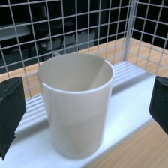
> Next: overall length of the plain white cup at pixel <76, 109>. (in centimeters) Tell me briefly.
About 11.4cm.
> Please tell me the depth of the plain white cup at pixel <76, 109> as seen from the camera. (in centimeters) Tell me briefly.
Approximately 13.6cm.
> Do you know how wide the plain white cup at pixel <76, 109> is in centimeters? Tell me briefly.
6.1cm
